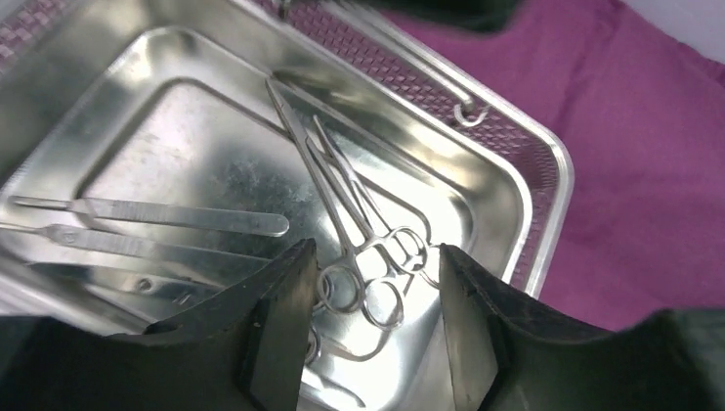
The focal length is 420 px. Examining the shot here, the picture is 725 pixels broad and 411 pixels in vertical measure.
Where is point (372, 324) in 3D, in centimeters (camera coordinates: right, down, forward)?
(0.6, 6.7, 23.8)

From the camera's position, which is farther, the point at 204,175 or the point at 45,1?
the point at 204,175

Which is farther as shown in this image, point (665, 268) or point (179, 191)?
point (665, 268)

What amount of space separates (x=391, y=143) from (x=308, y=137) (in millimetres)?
51

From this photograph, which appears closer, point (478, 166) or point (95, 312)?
point (95, 312)

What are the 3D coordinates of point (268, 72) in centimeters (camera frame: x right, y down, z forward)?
(-5.6, -7.9, 25.3)

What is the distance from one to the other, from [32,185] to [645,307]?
382mm

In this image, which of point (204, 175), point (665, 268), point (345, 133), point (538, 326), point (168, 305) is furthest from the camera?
point (665, 268)

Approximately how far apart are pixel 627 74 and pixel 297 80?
0.284 metres

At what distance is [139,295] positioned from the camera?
0.684 feet

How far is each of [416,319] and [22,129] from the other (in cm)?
21.6

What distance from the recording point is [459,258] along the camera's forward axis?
12.1 cm

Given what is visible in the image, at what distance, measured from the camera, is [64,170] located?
21.4 centimetres

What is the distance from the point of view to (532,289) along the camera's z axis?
0.201m

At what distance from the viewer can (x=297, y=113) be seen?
253mm

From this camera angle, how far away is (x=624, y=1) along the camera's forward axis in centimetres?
39.4

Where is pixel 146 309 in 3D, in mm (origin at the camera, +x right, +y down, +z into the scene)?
(-104, 50, 208)

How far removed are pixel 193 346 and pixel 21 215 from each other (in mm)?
202

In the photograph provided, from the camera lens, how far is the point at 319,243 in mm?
240

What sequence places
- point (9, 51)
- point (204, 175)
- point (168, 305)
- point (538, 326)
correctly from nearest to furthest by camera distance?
point (538, 326) → point (9, 51) → point (168, 305) → point (204, 175)

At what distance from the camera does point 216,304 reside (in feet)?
0.297

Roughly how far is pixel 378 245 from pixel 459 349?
0.141 metres

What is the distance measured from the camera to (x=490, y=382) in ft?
0.259
